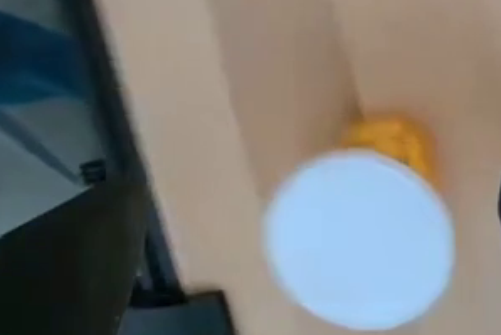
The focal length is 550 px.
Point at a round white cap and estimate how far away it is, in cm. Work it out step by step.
Position in the image: (360, 233)
Opposite edges: (335, 151), (382, 328)
Size in the image = sqrt((382 - 335)^2 + (328 - 151)^2) = 183 px
Actual size: about 4.6 cm
Depth = focal length * actual size / size in the image = 550 * 4.6 / 183 = 13.8 cm
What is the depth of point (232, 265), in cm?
22.3
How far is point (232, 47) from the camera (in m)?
0.204
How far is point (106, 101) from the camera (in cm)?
22.6
